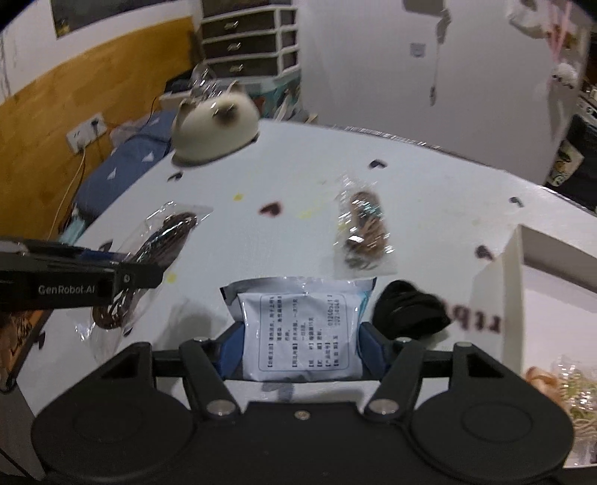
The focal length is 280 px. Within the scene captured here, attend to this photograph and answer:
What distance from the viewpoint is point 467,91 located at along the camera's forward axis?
0.772m

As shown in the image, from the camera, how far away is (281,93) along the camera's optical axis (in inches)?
36.48

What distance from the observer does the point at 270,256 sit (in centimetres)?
32.3

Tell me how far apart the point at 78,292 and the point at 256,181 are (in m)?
0.357

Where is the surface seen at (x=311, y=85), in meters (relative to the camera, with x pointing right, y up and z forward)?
(0.031, 0.757, 1.036)

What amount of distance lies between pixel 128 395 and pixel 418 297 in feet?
0.768

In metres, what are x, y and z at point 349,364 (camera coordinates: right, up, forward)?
(0.021, -0.049, 0.123)

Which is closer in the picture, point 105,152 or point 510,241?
point 510,241

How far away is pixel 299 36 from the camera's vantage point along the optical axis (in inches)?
34.00

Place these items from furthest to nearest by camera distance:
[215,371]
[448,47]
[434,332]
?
[448,47] → [434,332] → [215,371]

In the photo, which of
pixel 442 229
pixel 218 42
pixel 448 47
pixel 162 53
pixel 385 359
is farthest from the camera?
pixel 162 53

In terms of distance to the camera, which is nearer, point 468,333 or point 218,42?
point 468,333

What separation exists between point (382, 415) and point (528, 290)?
337 mm

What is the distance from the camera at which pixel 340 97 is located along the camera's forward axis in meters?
1.035

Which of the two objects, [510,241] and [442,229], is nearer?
[510,241]

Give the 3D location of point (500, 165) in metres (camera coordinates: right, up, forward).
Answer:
(0.827, 0.398, 0.911)

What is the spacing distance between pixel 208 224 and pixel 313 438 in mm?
356

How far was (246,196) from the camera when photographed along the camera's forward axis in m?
0.399

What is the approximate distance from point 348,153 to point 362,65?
2.409 feet

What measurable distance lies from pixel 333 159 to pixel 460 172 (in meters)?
0.231

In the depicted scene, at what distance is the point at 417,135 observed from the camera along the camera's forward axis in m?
1.010

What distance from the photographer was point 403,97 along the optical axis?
91.8 centimetres

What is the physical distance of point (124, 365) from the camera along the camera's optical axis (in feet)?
0.232
